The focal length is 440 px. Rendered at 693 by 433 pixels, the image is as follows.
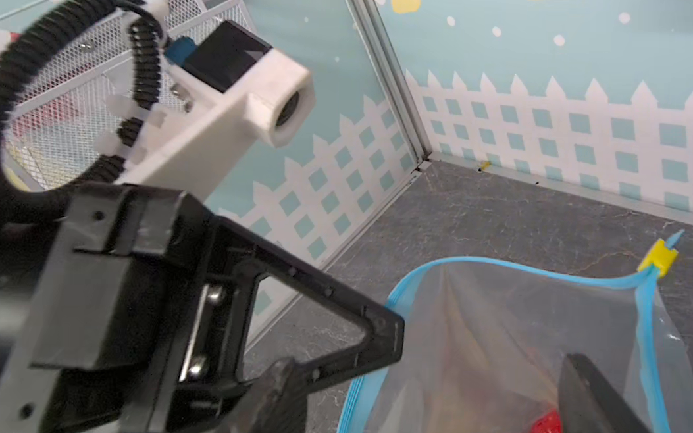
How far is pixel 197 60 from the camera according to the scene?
19.3cm

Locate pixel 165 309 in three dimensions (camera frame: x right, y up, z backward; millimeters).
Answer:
(-56, -26, -166)

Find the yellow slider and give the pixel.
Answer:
[658, 256]

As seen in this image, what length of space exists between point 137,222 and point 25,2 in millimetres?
531

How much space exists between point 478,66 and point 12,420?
2.095ft

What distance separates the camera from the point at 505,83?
24.30 inches

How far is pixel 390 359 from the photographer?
0.17 meters

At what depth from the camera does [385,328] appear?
17.8 cm

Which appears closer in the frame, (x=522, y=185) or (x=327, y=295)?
(x=327, y=295)

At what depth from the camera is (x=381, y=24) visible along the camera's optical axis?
2.469ft

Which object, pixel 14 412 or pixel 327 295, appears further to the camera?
pixel 327 295

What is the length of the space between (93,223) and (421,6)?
0.62m

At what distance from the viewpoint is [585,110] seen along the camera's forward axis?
1.759ft

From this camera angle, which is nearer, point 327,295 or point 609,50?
point 327,295

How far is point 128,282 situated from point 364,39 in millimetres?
699

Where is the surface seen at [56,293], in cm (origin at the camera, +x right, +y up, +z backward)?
(-7.5, -1.7, -14.0)

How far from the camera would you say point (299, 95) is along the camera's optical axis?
208mm

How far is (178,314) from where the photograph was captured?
6.53 inches
